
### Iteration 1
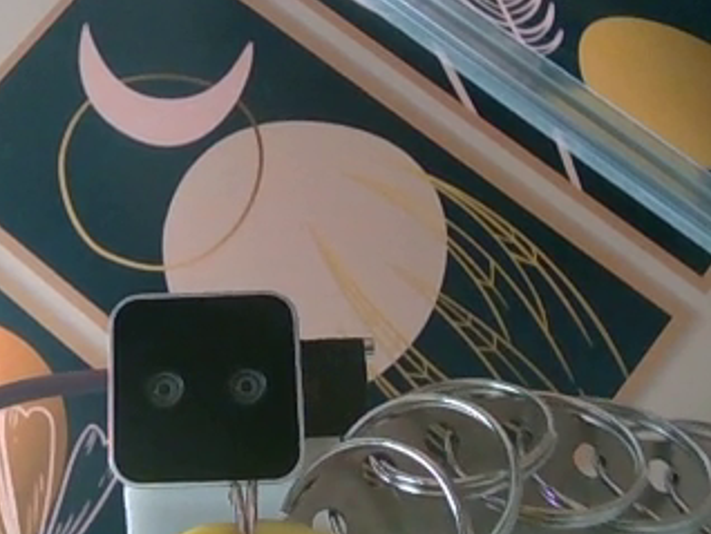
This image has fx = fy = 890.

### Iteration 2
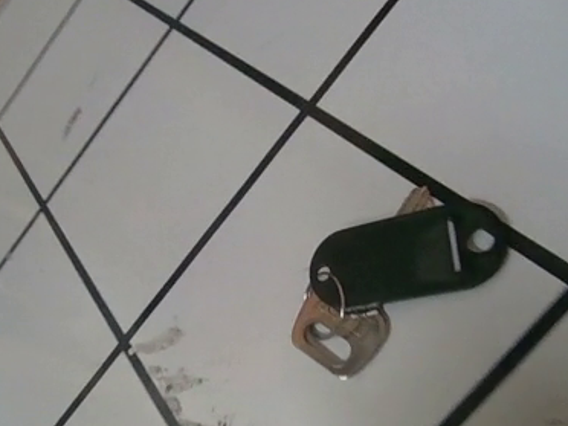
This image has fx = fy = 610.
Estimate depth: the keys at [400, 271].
15.2cm

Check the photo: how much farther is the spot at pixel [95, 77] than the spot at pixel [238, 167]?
8.4cm

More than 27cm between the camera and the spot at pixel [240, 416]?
No

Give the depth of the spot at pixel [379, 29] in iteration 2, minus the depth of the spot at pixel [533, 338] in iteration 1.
-60.0cm

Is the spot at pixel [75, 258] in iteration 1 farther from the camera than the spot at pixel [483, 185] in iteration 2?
Yes

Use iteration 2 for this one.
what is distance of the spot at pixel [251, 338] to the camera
17.3cm

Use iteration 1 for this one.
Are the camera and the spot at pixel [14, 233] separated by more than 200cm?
No

